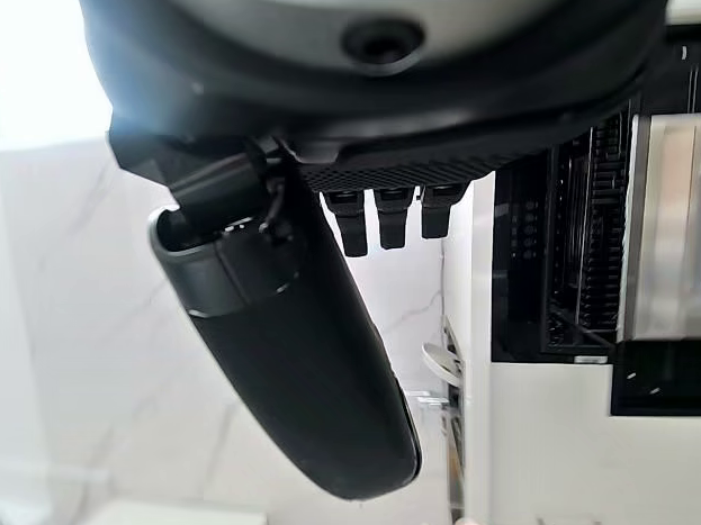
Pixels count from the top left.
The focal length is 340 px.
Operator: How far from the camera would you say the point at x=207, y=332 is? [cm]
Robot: 6.9
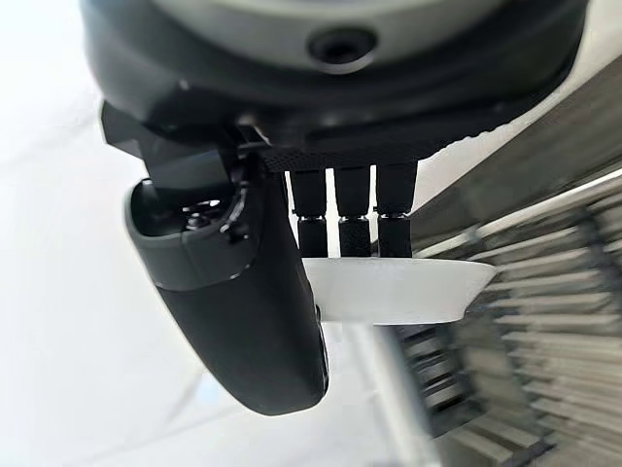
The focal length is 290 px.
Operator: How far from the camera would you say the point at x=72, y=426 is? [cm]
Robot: 41.1
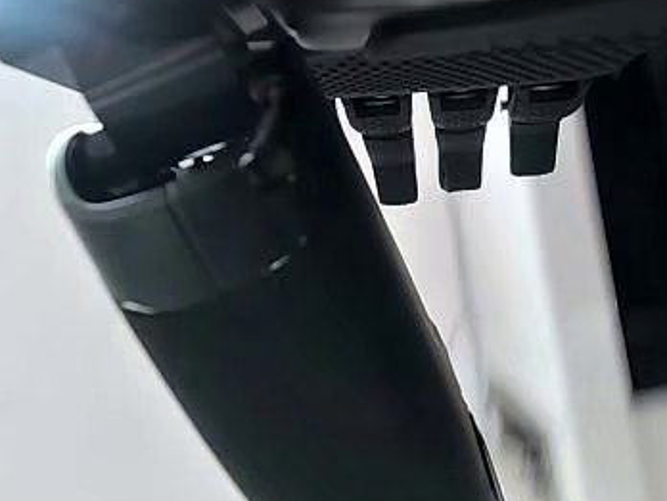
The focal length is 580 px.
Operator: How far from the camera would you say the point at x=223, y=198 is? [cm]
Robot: 5.8
